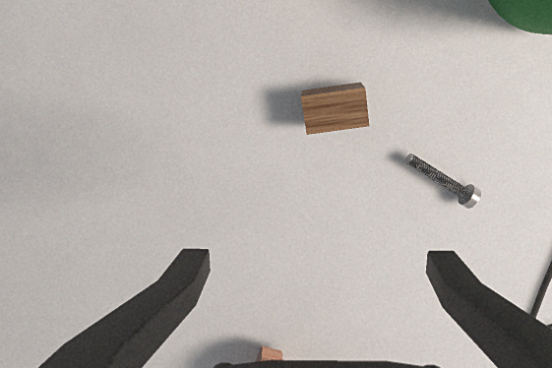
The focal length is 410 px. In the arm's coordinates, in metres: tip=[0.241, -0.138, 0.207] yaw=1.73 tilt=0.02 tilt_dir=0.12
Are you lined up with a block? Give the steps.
Block: pixel (335, 108)
Going straight down, the gripper lands at: (314, 149)
Gap right in the image ≈ 0.011 m
Gap up in the image ≈ 0.032 m
Image right, in the arm's axes = (cos(yaw), sin(yaw)) = (cos(1.73), sin(1.73)) = (-0.159, 0.987)
Image up, in the arm's axes = (-sin(yaw), cos(yaw)) = (-0.987, -0.159)
Move = gap right × image right + gap up × image up = 0.011 × (-0.159, 0.987) + 0.032 × (-0.987, -0.159) = (-0.033, 0.006) m
New position = tip + move = (0.241, -0.138) + (-0.033, 0.006) = (0.208, -0.132) m
Distance to move = √((-0.033)² + 0.006²) = 0.034 m
Lined up (within 0.02 m)? 0.034 ≥ 0.02, so no
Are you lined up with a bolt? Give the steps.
Bolt: pixel (447, 182)
Going straight down, the gripper lands at: (314, 149)
Gap right in the image ≈ 0.085 m
Gap up in the image ≈ -0.019 m
Image right, in the arm's axes = (cos(yaw), sin(yaw)) = (cos(1.73), sin(1.73)) = (-0.159, 0.987)
Image up, in the arm's axes = (-sin(yaw), cos(yaw)) = (-0.987, -0.159)
Move = gap right × image right + gap up × image up = 0.085 × (-0.159, 0.987) + (-0.019) × (-0.987, -0.159) = (0.005, 0.087) m
New position = tip + move = (0.241, -0.138) + (0.005, 0.087) = (0.246, -0.051) m
Distance to move = √(0.005² + 0.087²) = 0.087 m
Lined up (within 0.02 m)? 0.087 ≥ 0.02, so no
